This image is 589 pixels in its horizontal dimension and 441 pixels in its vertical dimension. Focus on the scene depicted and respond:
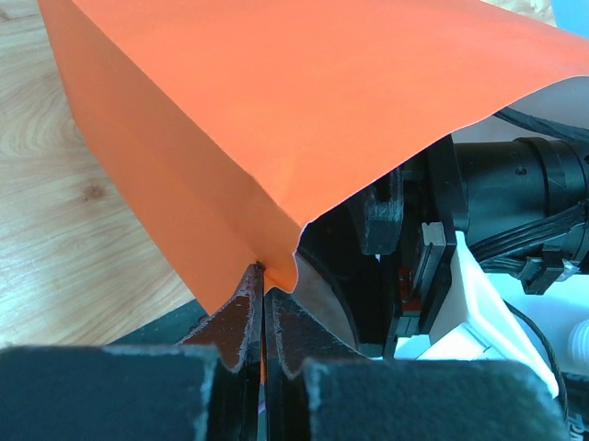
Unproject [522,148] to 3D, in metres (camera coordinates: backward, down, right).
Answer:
(-0.168, -0.029, 0.092)

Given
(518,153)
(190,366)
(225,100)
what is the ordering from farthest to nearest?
(518,153)
(225,100)
(190,366)

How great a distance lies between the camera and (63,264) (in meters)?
0.291

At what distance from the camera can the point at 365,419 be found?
0.031 m

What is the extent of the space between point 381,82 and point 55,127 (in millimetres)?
261

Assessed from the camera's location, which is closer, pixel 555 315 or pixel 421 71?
pixel 421 71

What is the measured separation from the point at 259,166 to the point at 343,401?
9.3 cm

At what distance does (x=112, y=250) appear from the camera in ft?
1.018

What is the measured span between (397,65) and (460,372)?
13.6 cm

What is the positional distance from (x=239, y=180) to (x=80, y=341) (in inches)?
9.94

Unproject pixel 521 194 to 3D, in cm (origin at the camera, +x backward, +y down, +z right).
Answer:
(-15.8, -1.0, 8.6)

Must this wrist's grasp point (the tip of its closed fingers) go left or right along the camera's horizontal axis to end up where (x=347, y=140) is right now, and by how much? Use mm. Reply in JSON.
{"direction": "right", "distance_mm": 28}

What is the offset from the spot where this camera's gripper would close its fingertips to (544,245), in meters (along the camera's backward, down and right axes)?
(-0.009, -0.009, 0.107)

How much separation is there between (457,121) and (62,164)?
28.2cm

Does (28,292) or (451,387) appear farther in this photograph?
(28,292)

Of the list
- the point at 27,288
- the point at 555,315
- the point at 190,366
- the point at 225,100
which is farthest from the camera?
the point at 555,315

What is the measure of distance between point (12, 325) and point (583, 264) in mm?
342

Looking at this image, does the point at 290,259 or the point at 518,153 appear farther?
the point at 518,153

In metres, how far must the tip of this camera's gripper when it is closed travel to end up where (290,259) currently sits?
0.032

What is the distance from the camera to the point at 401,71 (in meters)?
0.146

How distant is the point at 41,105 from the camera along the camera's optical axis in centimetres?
28.6

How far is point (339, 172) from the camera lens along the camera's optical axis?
0.118 m

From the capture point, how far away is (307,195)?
0.113m

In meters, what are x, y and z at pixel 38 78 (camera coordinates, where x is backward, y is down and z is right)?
(-0.285, -0.107, -0.193)

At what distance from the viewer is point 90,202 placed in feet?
0.993

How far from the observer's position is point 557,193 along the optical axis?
156 millimetres

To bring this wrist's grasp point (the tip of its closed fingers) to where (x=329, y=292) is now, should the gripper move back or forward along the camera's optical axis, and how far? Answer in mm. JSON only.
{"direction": "forward", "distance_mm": 55}
